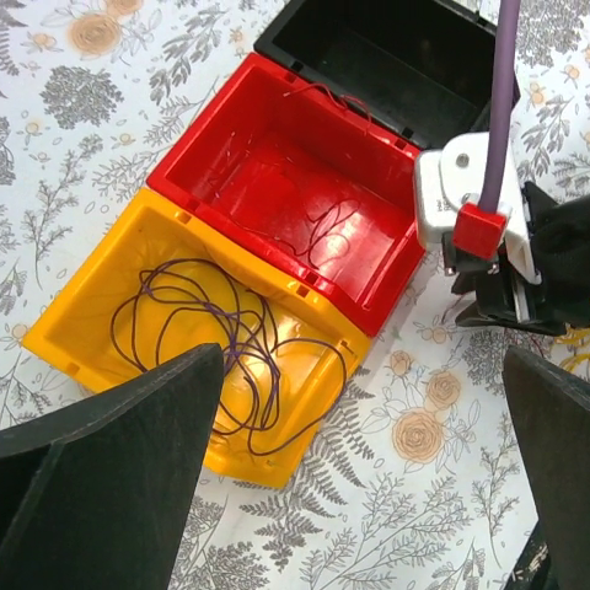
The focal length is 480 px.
Counting pixel columns from the left edge, does the black bin at (414, 58) come before the middle column?
Options: yes | no
no
If you were moving the black bin at (414, 58) instead, would you move it right or left, as the camera sees it, to put it dead centre?
Options: right | left
left
